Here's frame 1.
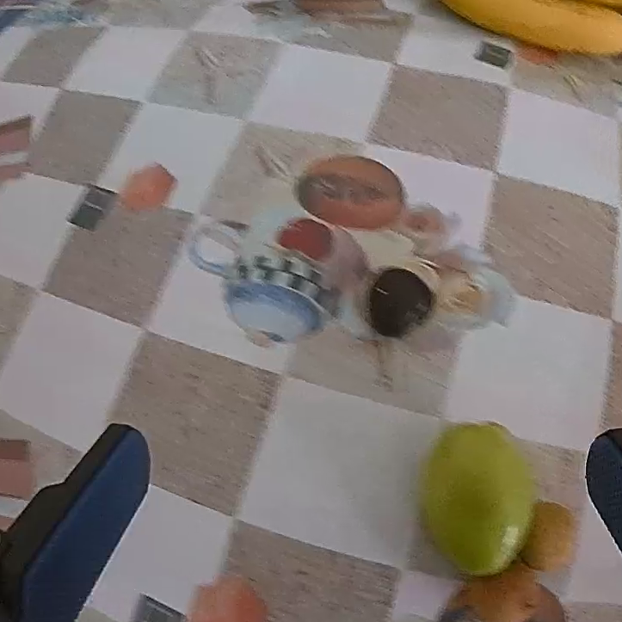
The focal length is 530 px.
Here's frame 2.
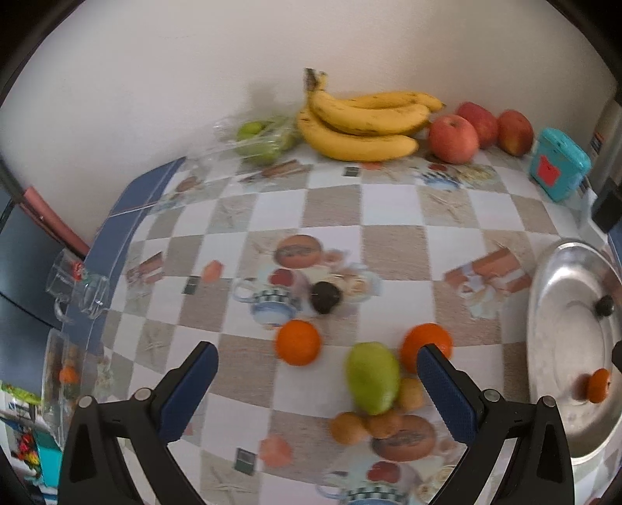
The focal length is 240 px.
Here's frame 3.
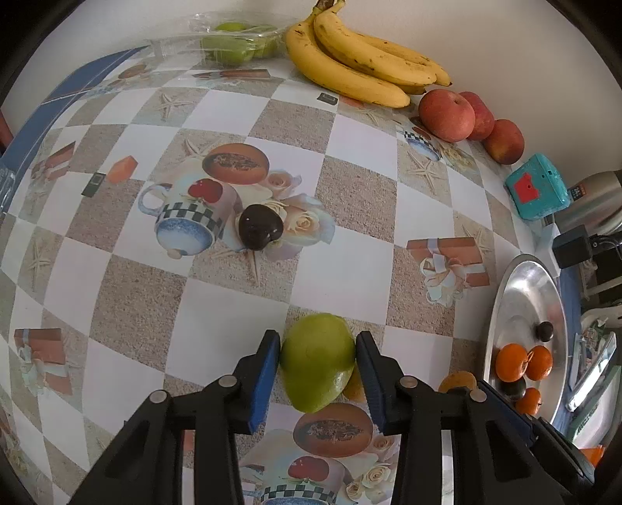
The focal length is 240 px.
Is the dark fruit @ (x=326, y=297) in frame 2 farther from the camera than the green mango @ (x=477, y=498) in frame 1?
Yes.

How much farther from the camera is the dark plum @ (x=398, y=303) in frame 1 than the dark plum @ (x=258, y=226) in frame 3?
7.3 centimetres.

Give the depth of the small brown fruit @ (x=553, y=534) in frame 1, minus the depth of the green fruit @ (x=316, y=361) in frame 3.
5.8 centimetres.

